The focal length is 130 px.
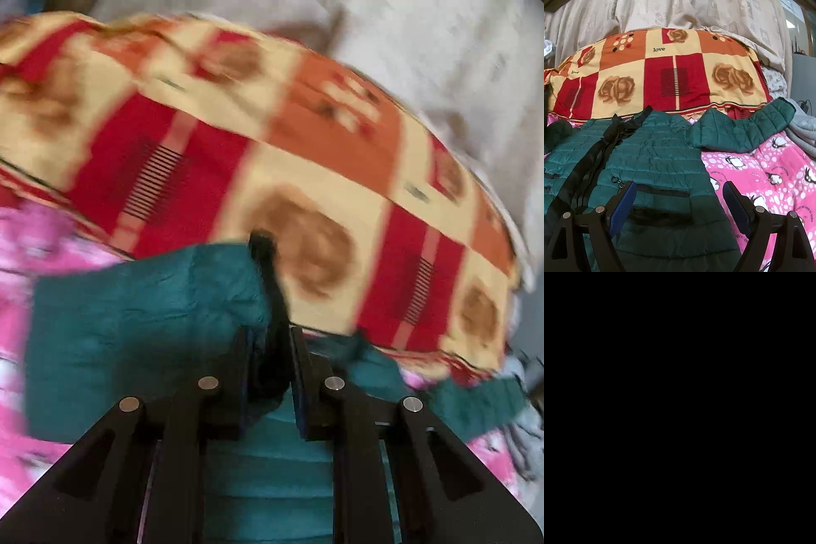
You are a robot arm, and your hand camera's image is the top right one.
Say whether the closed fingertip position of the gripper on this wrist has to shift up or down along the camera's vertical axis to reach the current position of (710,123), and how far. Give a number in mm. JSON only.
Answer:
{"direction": "up", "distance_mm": 86}

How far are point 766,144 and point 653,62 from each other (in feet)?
1.805

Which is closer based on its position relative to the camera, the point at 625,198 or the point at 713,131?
the point at 625,198

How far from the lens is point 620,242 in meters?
0.099

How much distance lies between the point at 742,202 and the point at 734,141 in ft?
0.983

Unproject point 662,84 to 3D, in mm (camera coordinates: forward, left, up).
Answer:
(508, 70, 216)

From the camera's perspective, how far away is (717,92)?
500 mm

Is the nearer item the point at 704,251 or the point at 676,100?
the point at 704,251

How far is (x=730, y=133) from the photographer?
1.187 feet

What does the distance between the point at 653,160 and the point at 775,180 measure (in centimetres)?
28.6

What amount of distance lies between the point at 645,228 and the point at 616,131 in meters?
0.327

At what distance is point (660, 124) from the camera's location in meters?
0.444

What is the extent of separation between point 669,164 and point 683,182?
52 millimetres

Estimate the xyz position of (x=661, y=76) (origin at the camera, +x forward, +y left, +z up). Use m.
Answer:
(0.509, 0.077, 0.254)

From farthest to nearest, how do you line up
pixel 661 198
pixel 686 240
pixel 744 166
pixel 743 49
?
pixel 743 49
pixel 744 166
pixel 661 198
pixel 686 240

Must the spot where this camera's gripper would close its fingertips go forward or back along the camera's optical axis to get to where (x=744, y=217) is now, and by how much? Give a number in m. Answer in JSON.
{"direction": "back", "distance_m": 0.062}

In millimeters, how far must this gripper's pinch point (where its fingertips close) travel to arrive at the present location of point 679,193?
66

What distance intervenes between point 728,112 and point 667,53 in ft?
1.271

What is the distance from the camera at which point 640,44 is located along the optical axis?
509mm

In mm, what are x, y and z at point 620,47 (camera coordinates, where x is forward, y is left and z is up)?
(507, 306, 475)

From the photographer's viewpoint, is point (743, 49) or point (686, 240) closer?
point (686, 240)

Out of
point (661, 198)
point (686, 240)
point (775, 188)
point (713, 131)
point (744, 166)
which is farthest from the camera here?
point (713, 131)

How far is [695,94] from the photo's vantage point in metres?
0.503

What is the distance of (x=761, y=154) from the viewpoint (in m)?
0.320

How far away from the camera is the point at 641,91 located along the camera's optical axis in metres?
0.506

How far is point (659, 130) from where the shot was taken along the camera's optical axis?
1.337 feet

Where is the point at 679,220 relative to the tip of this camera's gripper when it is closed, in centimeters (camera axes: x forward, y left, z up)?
(1.3, -0.1, -5.7)
